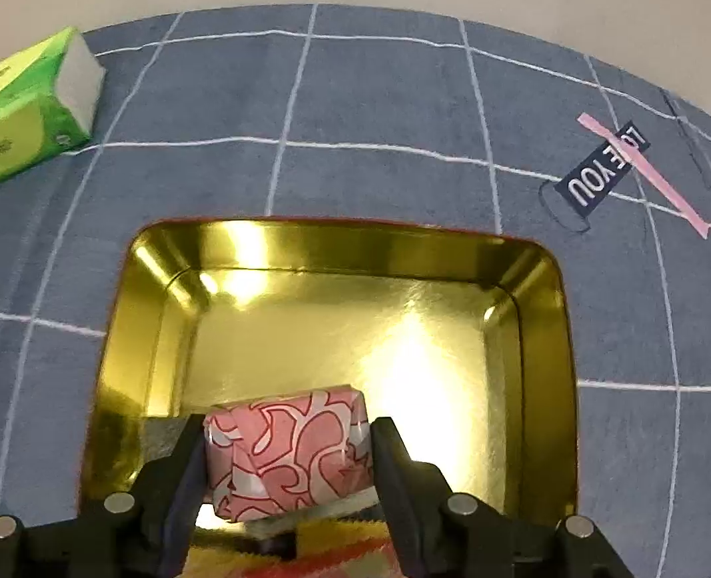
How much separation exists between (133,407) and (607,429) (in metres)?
0.230

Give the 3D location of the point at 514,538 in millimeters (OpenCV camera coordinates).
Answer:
(34, 49, 67)

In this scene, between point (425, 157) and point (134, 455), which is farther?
point (425, 157)

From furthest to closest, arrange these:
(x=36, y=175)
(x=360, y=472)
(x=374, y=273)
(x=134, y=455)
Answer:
(x=36, y=175) → (x=374, y=273) → (x=134, y=455) → (x=360, y=472)

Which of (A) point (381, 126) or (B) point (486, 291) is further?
(A) point (381, 126)

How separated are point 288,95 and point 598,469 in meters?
0.285

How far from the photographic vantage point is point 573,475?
0.398 ft

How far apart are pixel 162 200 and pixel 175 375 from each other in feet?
0.339

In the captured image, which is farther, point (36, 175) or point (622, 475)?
point (36, 175)

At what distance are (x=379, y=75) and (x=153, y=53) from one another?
0.189m

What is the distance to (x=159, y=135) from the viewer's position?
232 mm

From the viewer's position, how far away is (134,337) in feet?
0.496

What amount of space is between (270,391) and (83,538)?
123 millimetres

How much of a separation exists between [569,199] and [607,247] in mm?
37

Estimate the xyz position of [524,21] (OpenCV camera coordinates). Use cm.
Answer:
(16.3, -24.0, 28.9)

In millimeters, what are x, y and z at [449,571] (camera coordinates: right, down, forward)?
(20, 52, 62)

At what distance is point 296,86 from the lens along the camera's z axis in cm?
25.1

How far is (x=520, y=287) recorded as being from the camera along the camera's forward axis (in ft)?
0.603

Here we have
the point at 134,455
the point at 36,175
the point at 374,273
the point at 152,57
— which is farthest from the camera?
the point at 152,57

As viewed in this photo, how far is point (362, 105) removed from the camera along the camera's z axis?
246 mm

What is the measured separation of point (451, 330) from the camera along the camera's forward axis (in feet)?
0.624

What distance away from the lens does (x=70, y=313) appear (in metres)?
0.182

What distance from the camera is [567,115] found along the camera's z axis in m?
0.259
